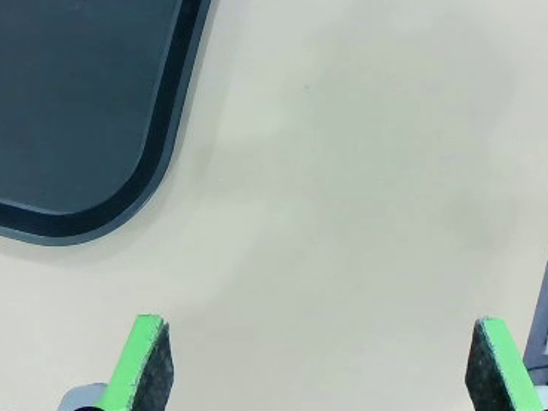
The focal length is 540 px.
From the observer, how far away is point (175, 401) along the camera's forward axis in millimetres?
283

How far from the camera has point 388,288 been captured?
0.996ft

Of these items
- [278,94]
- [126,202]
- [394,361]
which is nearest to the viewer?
[126,202]

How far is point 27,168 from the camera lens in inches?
10.00

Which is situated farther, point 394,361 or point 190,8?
point 394,361

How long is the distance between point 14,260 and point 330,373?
0.18m

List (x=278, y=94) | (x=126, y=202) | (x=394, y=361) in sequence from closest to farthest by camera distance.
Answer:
(x=126, y=202), (x=278, y=94), (x=394, y=361)

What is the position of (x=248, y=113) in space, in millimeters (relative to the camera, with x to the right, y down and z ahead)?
(-14, -48, 278)

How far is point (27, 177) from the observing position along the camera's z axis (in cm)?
25.4

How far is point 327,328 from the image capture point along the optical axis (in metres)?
0.30

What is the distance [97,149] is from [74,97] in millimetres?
29

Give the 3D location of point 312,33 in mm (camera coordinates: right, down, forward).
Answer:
(20, -94, 282)

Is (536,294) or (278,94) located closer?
(278,94)

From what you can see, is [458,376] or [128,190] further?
[458,376]

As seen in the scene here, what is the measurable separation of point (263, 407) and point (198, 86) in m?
0.18

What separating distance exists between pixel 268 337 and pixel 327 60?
0.512ft

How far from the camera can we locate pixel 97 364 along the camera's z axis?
271mm

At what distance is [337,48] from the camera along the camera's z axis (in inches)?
11.23

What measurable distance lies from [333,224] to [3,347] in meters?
0.20

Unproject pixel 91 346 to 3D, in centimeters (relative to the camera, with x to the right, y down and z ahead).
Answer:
(-9.8, 7.6, 27.0)

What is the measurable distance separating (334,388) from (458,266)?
104mm

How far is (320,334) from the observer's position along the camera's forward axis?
0.30 meters

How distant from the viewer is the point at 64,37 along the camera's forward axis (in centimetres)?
25.2
